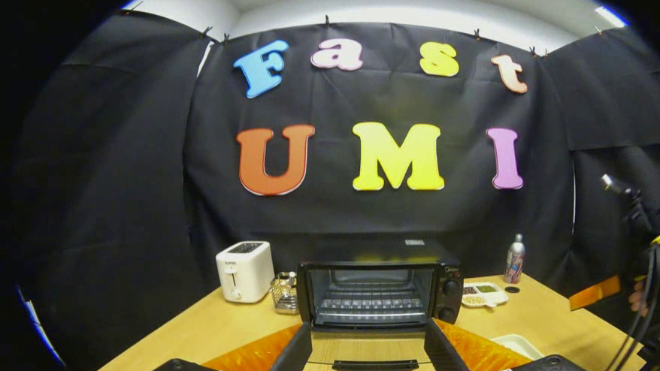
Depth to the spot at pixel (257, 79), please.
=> Somewhere near 36.2 inches.
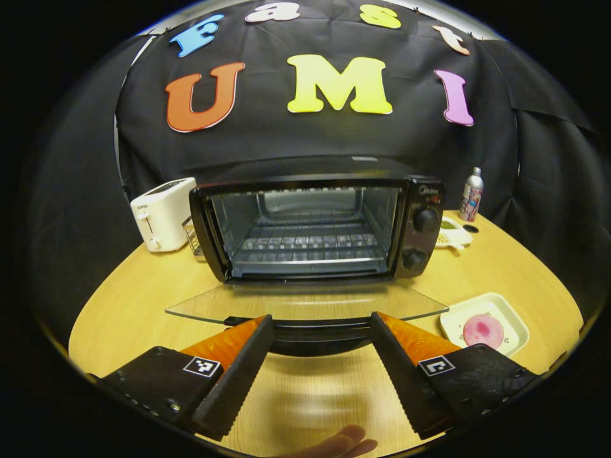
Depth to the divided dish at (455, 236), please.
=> Somewhere near 14.6 inches.
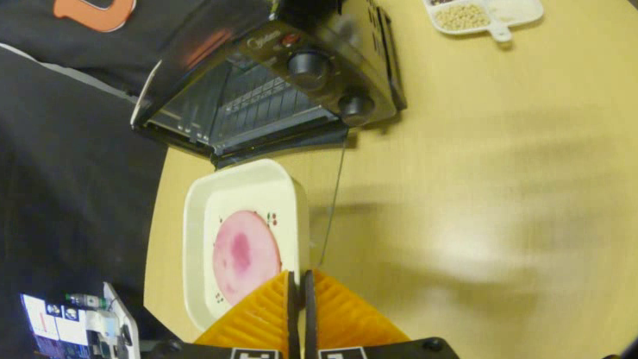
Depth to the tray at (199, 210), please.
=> Somewhere near 8.4 inches.
